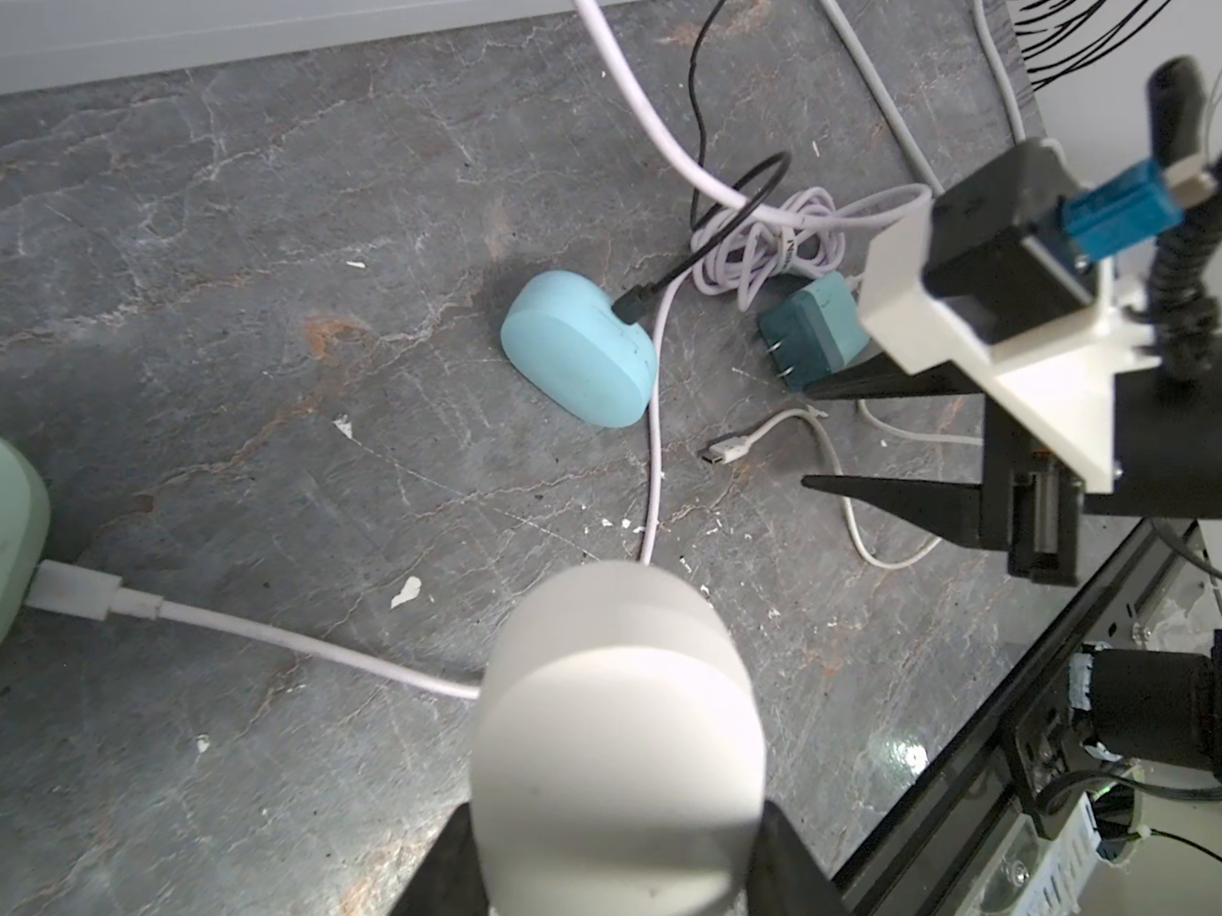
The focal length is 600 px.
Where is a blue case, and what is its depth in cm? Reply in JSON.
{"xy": [584, 359], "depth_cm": 20.5}
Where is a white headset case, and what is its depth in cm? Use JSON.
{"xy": [615, 742], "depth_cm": 7.6}
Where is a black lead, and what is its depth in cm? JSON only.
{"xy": [695, 261], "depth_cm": 25.9}
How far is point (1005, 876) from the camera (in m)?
0.329
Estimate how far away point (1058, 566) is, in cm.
22.1
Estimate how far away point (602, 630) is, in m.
0.077
